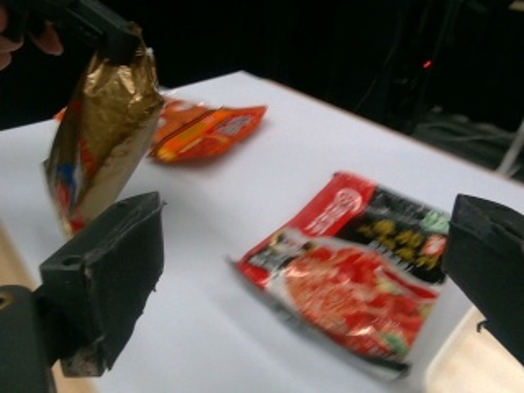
Operator: If you counted objects on each side of the photo's vertical midline, which side's count, left or right, would leave out the red sauce pouch near (344, 269)?
Robot: left
Operator: If a gradient fades the image to black at its bottom edge, which of the red sauce pouch near (344, 269) or the crinkled brown packet near (100, 143) would be dimmed more?
Robot: the red sauce pouch
Operator: Suppose the image is mirrored top-to-bottom; is the red sauce pouch near (344, 269) then positioned higher in it than the crinkled brown packet near (100, 143)?
Robot: yes
Operator: In a right-to-left scan of the image, is the red sauce pouch near (344, 269) met before or after the midpoint?
Robot: before
